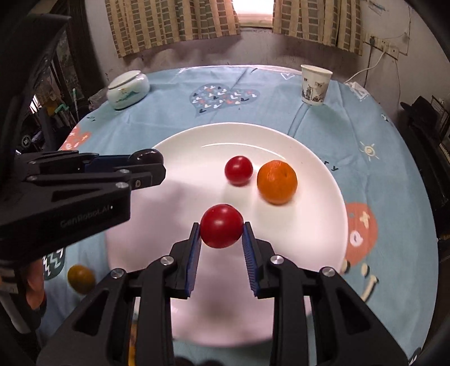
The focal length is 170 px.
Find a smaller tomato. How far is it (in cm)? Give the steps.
Position in the image: (238, 170)
Edges: (231, 184), (245, 156)
Apparent size = √((245 - 231)² + (184 - 156)²) = 31 px
Actual size ≈ 3.5 cm
Distance from the camera = focal length · actual size / apparent size = 170 · 3.5 / 31 = 19.2 cm
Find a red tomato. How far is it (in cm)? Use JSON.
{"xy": [221, 226], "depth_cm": 11.1}
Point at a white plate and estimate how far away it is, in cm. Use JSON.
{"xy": [315, 225], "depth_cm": 15.8}
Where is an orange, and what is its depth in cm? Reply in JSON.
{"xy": [277, 182], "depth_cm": 16.4}
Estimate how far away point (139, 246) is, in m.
0.166
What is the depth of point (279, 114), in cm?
29.5
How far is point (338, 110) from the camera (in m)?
0.295
